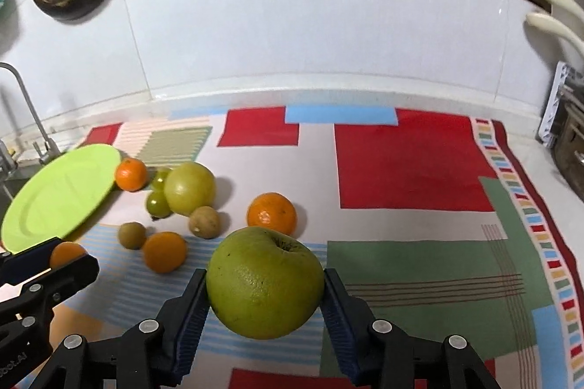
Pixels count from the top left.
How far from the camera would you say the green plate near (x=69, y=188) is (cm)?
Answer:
31.8 cm.
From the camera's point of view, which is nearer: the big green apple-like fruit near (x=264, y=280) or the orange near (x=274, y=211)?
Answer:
The big green apple-like fruit.
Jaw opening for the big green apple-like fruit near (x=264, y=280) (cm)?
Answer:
4.4 cm.
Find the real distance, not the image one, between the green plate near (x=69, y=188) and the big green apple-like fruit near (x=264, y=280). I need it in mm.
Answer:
367 mm.
